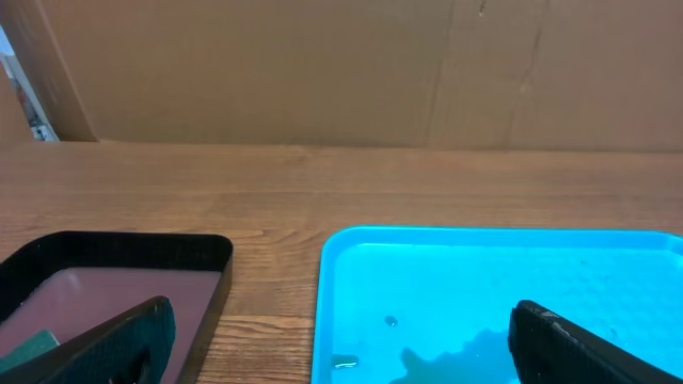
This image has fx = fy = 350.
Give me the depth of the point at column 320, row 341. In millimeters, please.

Approximately 258 mm.

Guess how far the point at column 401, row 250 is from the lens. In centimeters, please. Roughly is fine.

I'd say 37 cm.

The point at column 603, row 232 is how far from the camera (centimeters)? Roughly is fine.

That's 38 cm.

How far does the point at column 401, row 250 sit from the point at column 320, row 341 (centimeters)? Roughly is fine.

It comes to 15 cm.

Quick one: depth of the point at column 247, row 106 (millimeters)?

About 598 mm from the camera.

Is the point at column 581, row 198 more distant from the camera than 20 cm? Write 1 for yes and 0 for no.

1

